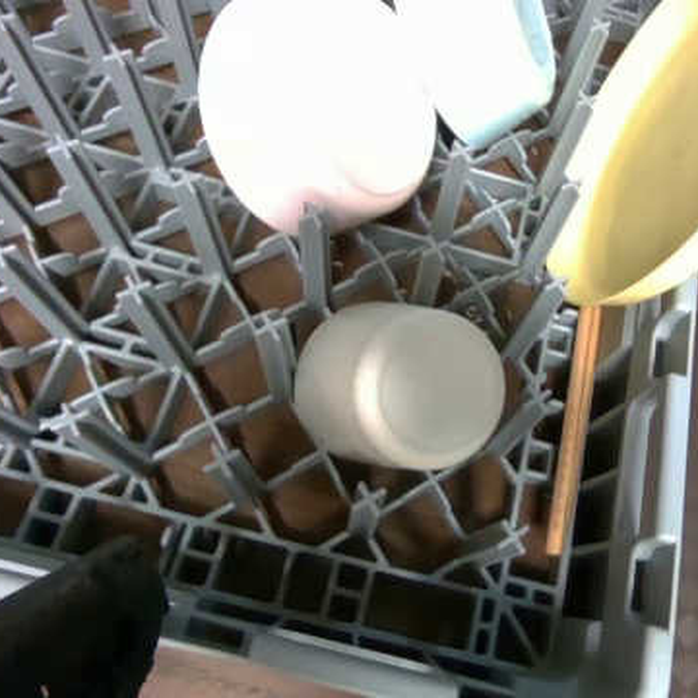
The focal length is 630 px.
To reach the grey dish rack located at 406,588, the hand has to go left.
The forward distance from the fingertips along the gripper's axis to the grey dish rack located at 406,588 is 13.9 cm.
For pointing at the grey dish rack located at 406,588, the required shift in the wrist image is down.
